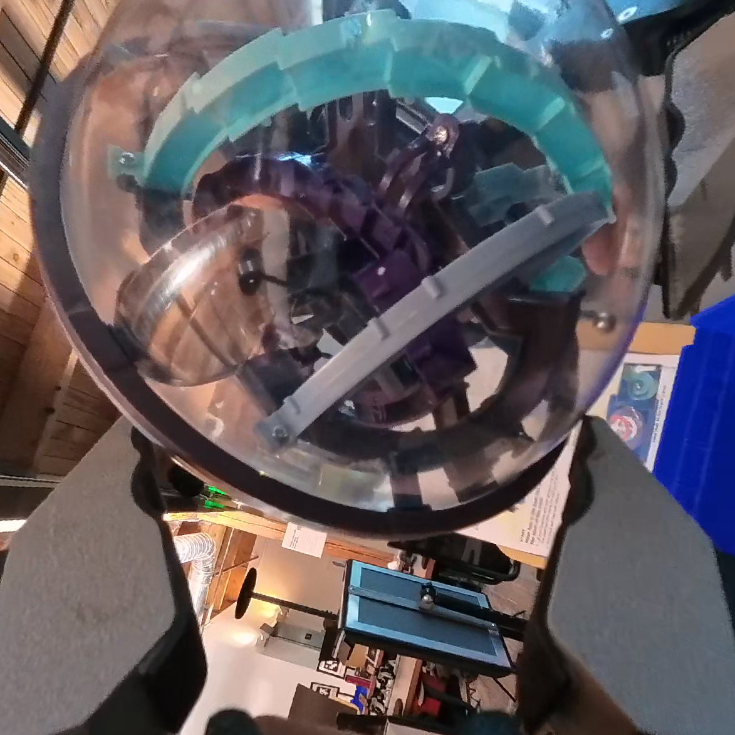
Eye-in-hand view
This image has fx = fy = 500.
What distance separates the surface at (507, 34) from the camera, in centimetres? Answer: 10.7
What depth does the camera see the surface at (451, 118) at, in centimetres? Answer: 10.5
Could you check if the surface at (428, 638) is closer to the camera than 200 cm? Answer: Yes
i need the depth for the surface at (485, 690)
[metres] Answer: 3.023
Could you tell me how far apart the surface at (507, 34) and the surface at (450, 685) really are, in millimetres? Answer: 2952
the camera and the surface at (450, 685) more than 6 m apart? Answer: No
